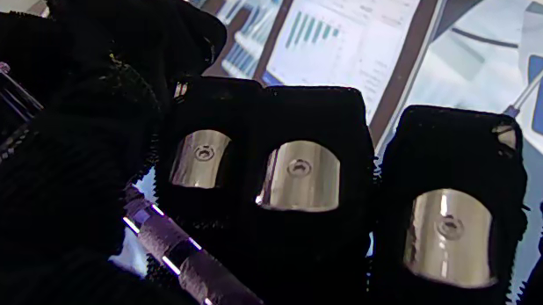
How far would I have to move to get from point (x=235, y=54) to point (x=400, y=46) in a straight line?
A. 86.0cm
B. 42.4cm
B
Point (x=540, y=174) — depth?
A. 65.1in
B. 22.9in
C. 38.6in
B
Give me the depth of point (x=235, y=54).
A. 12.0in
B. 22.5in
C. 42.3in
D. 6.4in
C
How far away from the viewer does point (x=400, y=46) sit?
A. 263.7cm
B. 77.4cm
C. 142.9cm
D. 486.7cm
B
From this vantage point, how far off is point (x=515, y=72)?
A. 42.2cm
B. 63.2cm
B
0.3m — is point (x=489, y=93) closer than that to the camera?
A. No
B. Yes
A
